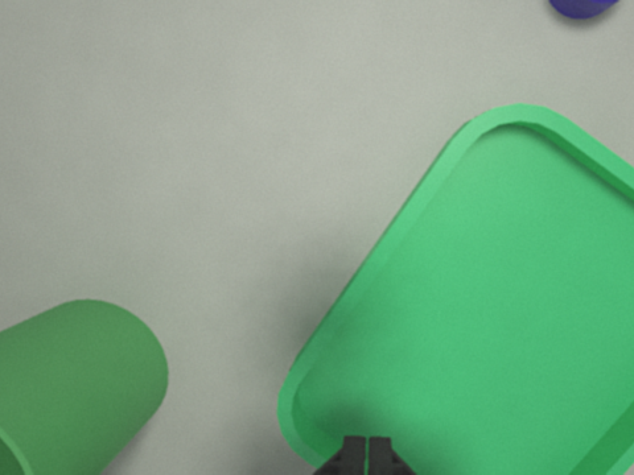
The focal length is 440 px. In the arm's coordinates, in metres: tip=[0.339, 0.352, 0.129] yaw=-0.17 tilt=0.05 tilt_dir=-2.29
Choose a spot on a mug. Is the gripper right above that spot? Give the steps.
Mug: at (58, 391)
Where the gripper would land: (375, 345)
Gap right in the image ≈ -0.132 m
Gap up in the image ≈ 0.005 m, ignoring height (the point only appears below the landing spot because of the viewpoint)
Image right, in the arm's axes = (cos(yaw), sin(yaw)) = (cos(-0.17), sin(-0.17)) = (0.986, -0.169)
Image up, in the arm's axes = (-sin(yaw), cos(yaw)) = (0.169, 0.986)
Move = gap right × image right + gap up × image up = -0.132 × (0.986, -0.169) + 0.005 × (0.169, 0.986) = (-0.129, 0.027) m
Goal = tip + move = (0.339, 0.352) + (-0.129, 0.027) = (0.210, 0.379) m
Length of the move = √((-0.129)² + 0.027²) = 0.132 m
Lined up (within 0.02 m)? 0.132 ≥ 0.02, so no
